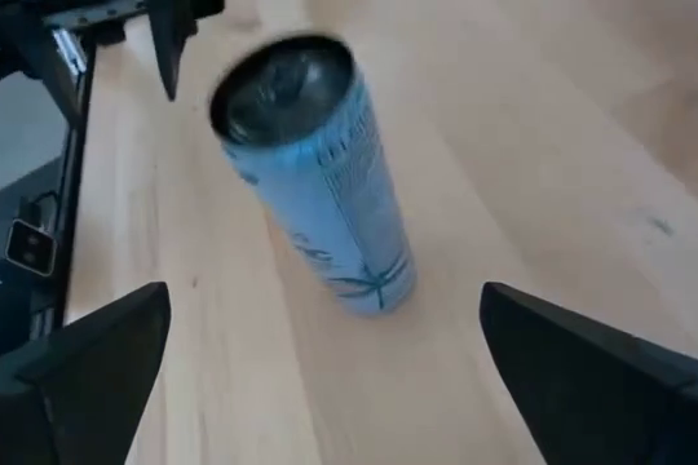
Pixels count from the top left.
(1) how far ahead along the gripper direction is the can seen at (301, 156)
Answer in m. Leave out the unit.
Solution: 0.052
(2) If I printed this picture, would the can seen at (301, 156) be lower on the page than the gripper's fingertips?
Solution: no
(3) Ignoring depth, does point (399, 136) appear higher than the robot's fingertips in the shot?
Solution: yes
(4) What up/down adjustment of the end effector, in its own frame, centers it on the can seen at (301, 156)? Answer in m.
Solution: up by 0.028
